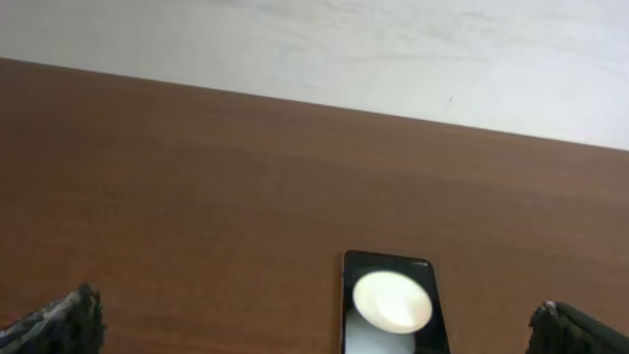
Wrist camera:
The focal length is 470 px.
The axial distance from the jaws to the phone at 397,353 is 5.3 inches.
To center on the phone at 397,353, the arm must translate right.
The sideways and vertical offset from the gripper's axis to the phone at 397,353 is 1.8 inches right and 6.5 inches down.
